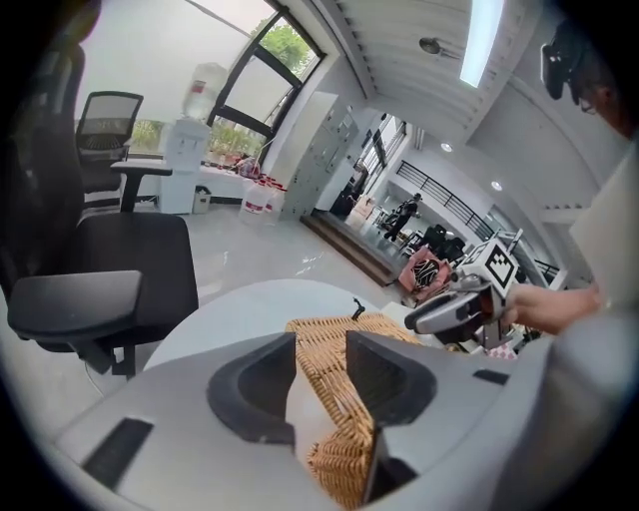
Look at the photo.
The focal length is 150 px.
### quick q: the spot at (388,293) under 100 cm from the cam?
No.

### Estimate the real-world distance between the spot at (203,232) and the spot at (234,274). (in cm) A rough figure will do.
57 cm.

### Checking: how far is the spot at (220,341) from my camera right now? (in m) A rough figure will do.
0.14 m.

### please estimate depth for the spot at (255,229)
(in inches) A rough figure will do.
66 in.

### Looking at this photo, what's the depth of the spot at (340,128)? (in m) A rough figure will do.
1.74 m.

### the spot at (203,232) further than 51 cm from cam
Yes.

